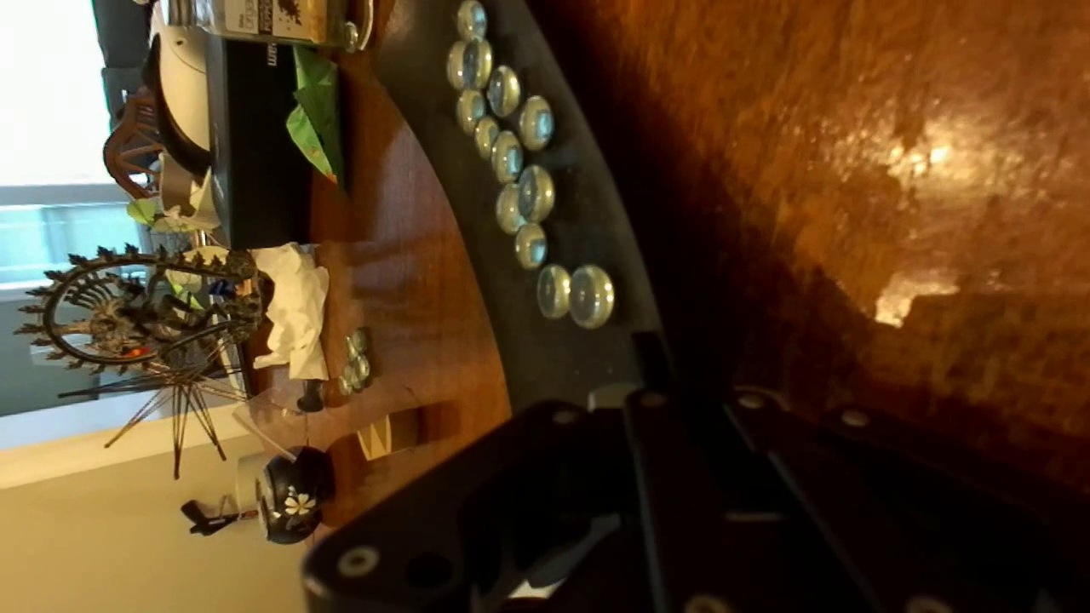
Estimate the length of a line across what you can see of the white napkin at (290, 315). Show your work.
Physical size ≈ 12.6 cm
Opposite edges: (290, 243), (291, 378)
Size in pixels = √((291 - 290)² + (378 - 243)²) = 135 px
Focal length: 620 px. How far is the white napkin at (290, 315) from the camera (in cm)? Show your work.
Depth = focal length · physical size / size in pixels = 620 · 12.6 / 135 = 57.9 cm
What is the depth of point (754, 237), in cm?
17.4
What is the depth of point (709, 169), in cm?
18.3
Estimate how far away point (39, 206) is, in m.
4.42
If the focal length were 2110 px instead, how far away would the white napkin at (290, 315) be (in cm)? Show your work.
Depth = focal length · physical size / size in pixels = 2110 · 12.6 / 135 = 196.9 cm
